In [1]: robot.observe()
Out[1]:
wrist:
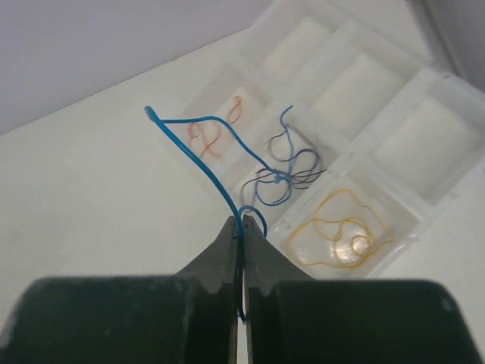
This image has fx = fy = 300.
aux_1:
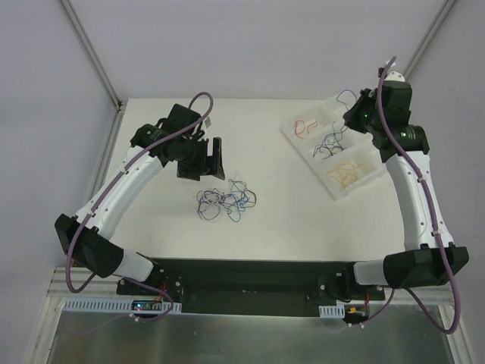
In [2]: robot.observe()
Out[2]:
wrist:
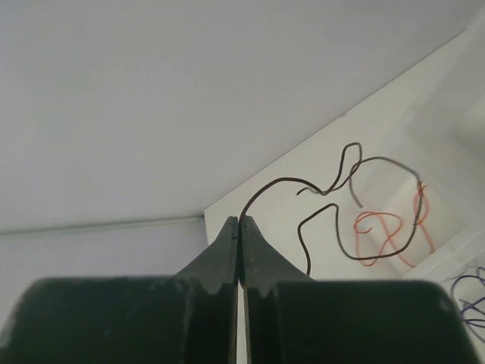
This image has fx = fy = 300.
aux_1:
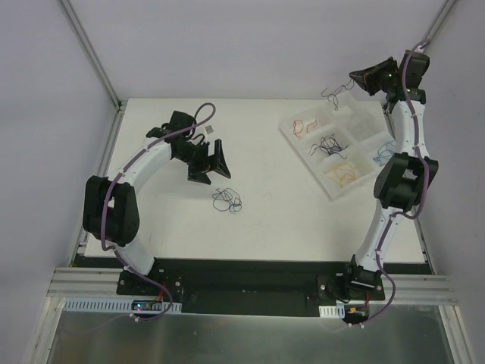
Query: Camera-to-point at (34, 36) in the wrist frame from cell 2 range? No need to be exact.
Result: 0.23 m
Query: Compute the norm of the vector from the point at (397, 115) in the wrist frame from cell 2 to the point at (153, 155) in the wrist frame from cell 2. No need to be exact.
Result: 0.37 m
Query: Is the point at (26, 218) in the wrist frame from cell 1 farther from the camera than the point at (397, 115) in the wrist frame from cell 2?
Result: yes
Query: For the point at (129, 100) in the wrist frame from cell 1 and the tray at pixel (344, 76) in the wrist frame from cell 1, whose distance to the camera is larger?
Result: the point at (129, 100) in the wrist frame from cell 1
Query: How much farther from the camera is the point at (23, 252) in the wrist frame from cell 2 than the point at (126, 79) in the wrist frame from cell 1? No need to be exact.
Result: 0.25 m
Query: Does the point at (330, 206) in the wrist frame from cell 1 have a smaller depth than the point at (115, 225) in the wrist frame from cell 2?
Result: yes
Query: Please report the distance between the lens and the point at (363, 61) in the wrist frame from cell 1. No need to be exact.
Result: 0.45 m
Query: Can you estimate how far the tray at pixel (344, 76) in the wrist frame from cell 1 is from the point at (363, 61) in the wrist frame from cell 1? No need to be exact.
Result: 0.03 m
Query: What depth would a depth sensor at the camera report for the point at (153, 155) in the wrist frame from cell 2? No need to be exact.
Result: 0.50 m
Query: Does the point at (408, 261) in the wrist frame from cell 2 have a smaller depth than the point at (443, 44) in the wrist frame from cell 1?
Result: yes
